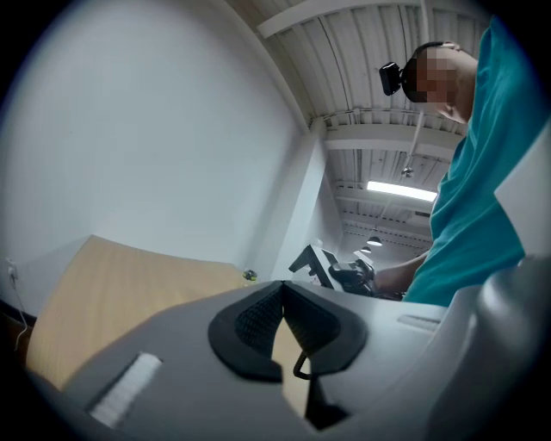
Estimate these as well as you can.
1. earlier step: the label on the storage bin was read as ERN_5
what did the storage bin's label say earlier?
the storage bin's label said ERN_5.
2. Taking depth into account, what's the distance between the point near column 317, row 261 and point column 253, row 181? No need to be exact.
91 centimetres
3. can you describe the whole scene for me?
it's a fisheye view from a gripper, with its black jaws and grey body in the foreground and a light wood surface behind. a person in a teal shirt with a dark device strapped to their head stands on the right, holding something dark. the room has plain white walls and a white ceiling with beams and a bright light.
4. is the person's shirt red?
no, it's teal
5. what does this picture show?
a wide-angle view past dark gripper jaws of a person in a teal shirt standing in a white room with a beamed ceiling.
